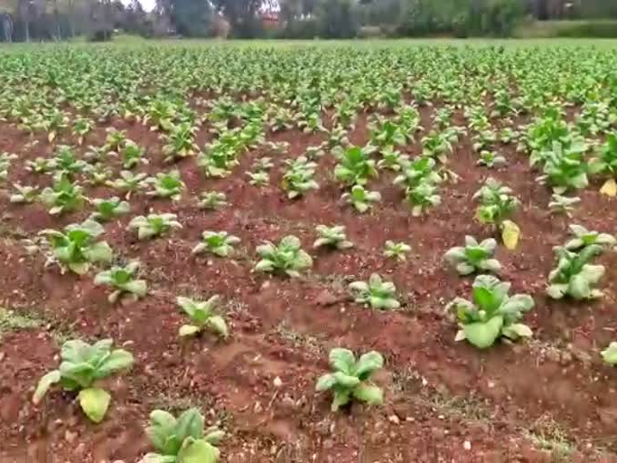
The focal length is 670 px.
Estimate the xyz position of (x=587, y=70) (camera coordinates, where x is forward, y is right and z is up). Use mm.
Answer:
(14866, 6209, 3587)

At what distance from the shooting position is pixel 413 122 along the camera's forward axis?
9031 mm

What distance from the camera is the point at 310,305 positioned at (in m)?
4.31

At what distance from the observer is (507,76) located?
1543 cm

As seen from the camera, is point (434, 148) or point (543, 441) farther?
point (434, 148)

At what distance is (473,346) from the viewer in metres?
3.62

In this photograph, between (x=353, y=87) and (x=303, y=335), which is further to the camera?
(x=353, y=87)

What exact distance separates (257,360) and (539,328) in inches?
63.7

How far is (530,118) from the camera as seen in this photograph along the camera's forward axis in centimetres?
996

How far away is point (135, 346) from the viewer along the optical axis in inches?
155

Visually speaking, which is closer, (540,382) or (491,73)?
(540,382)

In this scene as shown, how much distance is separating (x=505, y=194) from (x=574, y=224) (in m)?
0.57

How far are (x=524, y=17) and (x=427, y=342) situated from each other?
44949 mm

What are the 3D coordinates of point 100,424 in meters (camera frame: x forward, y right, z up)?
(3.18, -0.97, -0.91)

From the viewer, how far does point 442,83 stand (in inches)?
521

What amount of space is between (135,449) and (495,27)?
44661 millimetres

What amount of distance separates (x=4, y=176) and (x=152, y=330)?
433 cm

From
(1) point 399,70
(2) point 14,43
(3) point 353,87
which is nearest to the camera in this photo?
(3) point 353,87

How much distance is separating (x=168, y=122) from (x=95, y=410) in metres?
7.55

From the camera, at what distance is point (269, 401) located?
3.33 meters

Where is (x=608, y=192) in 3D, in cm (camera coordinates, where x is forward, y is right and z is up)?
(592, 266, 35)

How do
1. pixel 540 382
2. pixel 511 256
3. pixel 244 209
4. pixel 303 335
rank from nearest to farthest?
pixel 540 382 → pixel 303 335 → pixel 511 256 → pixel 244 209

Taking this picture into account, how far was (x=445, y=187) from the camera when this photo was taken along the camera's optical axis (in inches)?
261
